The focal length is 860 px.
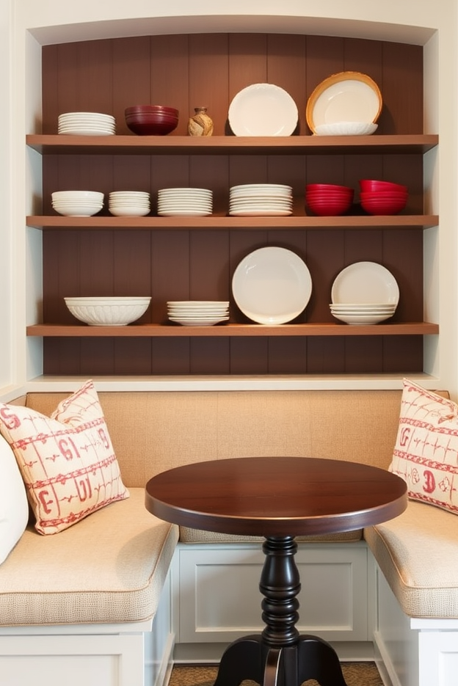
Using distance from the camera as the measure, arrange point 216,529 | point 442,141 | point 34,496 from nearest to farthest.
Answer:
point 216,529
point 34,496
point 442,141

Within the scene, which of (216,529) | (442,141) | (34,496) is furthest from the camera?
(442,141)

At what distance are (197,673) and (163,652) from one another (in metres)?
0.28

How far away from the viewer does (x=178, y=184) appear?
3.59 meters

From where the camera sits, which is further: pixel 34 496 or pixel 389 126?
pixel 389 126

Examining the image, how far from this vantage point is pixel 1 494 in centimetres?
247

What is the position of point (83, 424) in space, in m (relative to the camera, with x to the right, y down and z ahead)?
(-0.48, 0.27, 2.90)

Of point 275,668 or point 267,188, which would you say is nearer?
point 275,668

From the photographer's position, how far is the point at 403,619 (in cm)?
251

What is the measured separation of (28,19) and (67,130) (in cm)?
44

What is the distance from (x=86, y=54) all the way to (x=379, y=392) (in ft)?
6.03

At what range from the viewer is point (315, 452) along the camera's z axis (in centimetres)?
327

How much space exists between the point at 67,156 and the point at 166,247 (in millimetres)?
558

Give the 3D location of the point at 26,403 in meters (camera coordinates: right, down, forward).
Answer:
(-0.77, 0.23, 3.33)

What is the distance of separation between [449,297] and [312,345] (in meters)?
0.62

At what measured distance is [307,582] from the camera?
10.2 ft

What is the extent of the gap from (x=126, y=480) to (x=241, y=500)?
1051mm

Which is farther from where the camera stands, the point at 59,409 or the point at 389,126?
the point at 389,126

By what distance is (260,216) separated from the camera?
333 centimetres

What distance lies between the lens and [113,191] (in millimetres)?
3528

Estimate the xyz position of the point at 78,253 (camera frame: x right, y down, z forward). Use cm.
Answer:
(-63, -38, 361)

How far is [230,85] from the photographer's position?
3562 millimetres

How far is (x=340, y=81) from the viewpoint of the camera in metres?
3.48
